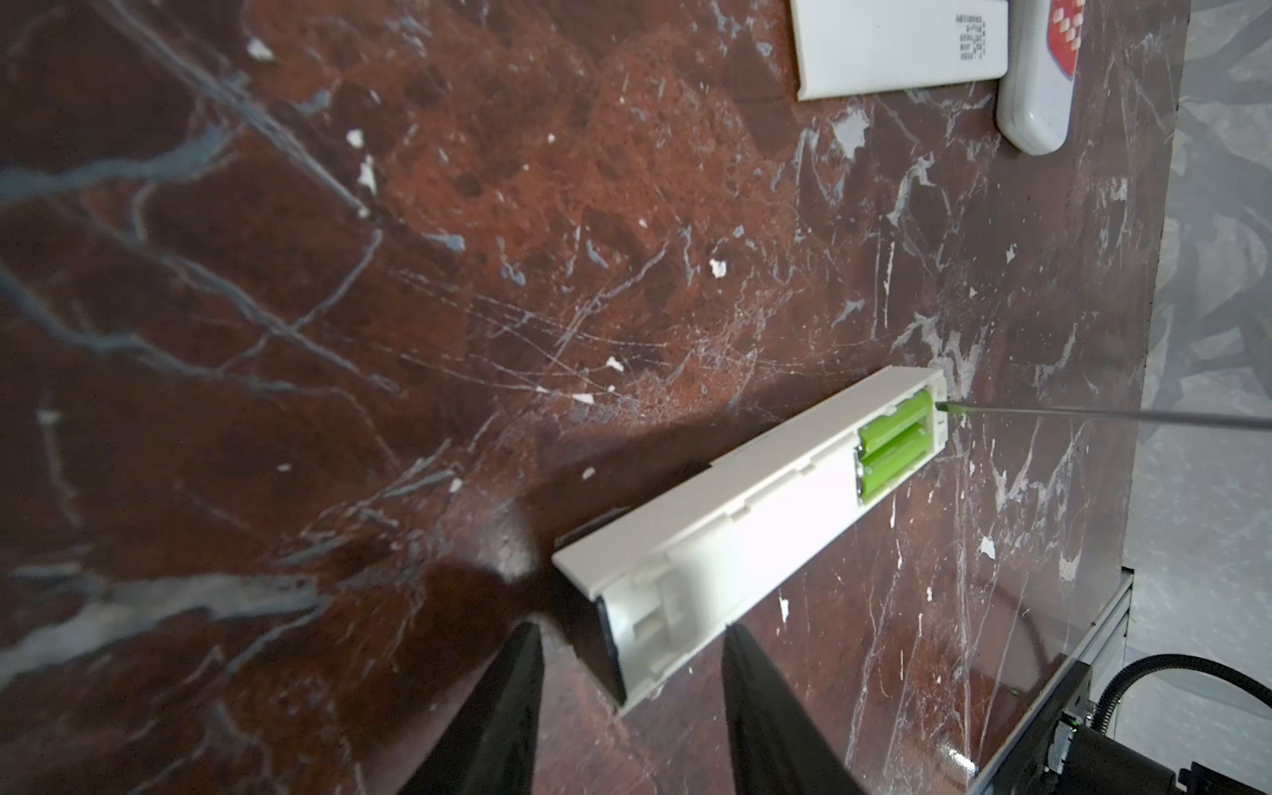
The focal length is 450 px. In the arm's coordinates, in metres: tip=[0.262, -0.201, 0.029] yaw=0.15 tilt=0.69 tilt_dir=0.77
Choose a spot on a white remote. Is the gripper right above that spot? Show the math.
White remote: pixel (1035, 89)
Spot straight below the gripper: (630, 654)
Offset right in the picture ≈ 0.223 m
Offset up in the picture ≈ 0.172 m
Picture right, in the arm's axes = (cos(yaw), sin(yaw)) = (cos(0.15), sin(0.15)) = (0.989, 0.149)
Picture up, in the arm's axes = (-sin(yaw), cos(yaw)) = (-0.149, 0.989)
Move = offset right × picture right + offset up × picture up = 0.223 × (0.989, 0.149) + 0.172 × (-0.149, 0.989) = (0.195, 0.203) m
Goal = tip + move = (0.262, -0.201) + (0.195, 0.203) = (0.457, 0.002) m
Length of the move = √(0.195² + 0.203²) = 0.281 m
Lined up (within 0.02 m)? 0.281 ≥ 0.02, so no
